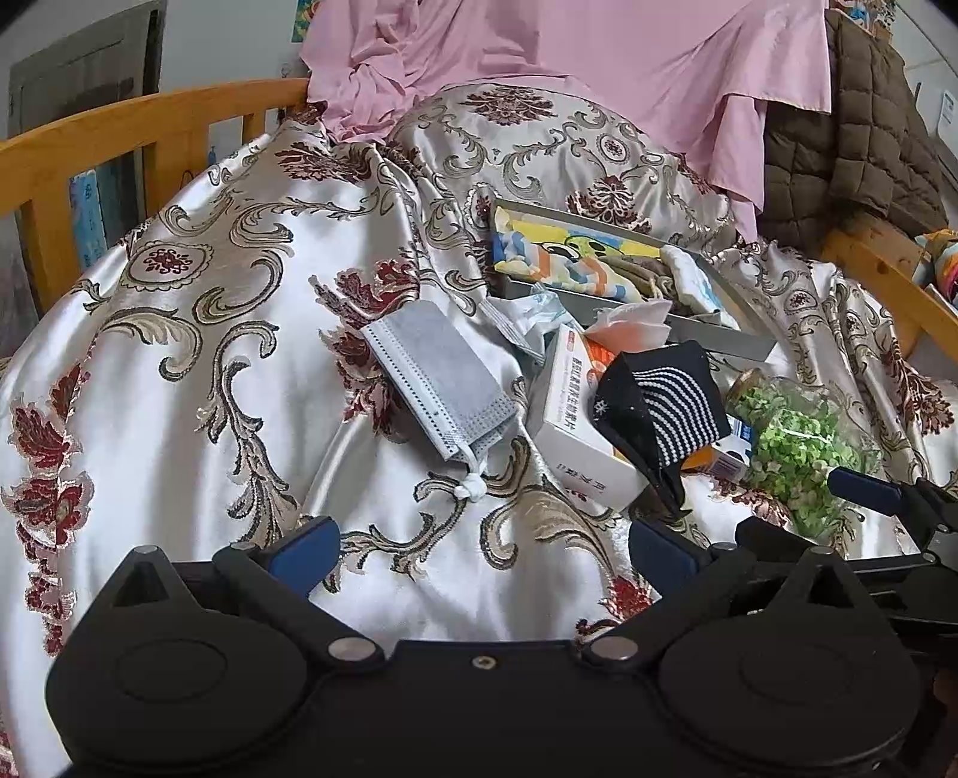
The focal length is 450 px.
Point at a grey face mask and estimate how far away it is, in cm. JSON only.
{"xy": [440, 380], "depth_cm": 23.3}
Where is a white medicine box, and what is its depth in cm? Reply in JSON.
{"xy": [578, 428], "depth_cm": 25.2}
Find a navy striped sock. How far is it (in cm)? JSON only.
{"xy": [662, 410], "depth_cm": 24.8}
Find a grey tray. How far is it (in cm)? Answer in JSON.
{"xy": [713, 333], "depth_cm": 45.2}
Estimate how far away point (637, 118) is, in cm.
89.4
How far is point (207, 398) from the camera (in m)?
0.183
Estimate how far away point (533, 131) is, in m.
0.628
